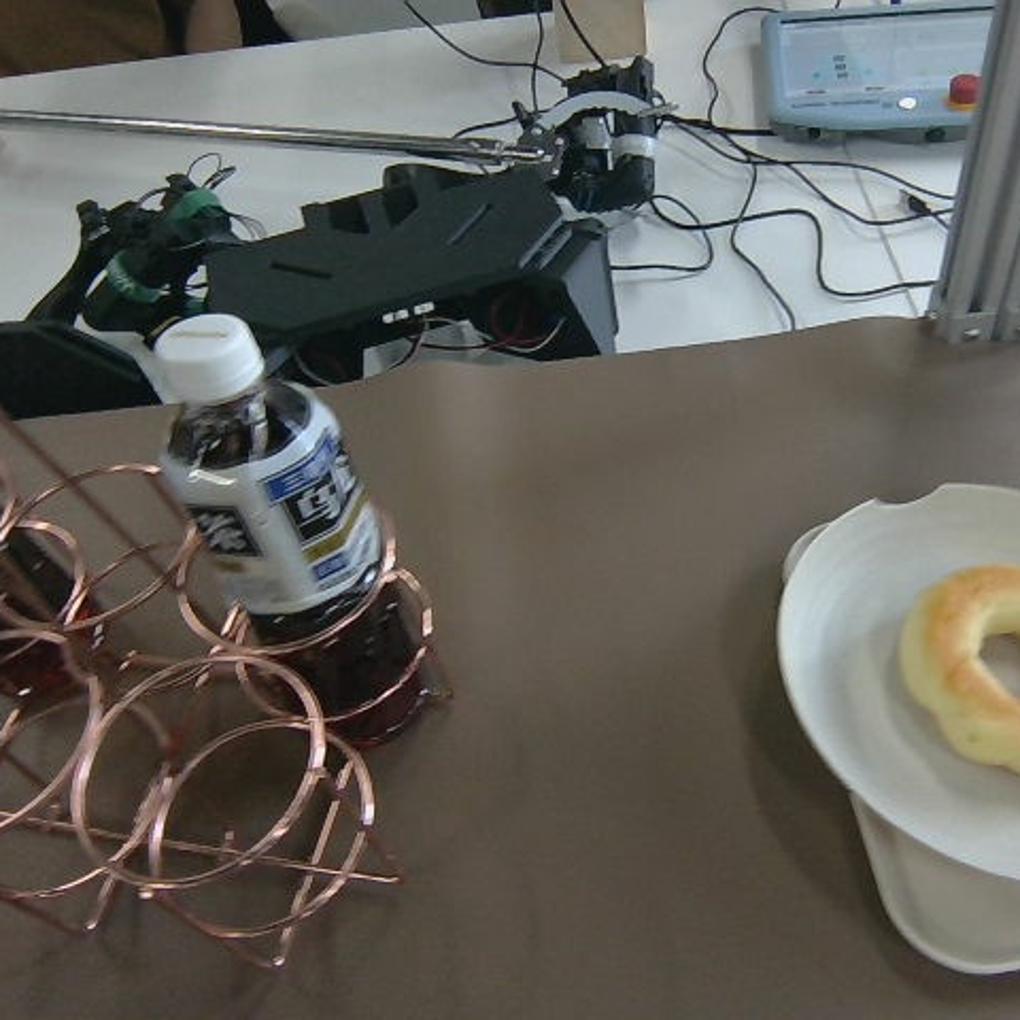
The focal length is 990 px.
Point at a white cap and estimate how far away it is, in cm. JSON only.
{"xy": [211, 362], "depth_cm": 33.8}
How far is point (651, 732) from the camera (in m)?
0.465
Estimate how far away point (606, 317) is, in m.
0.766
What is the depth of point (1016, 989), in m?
0.390
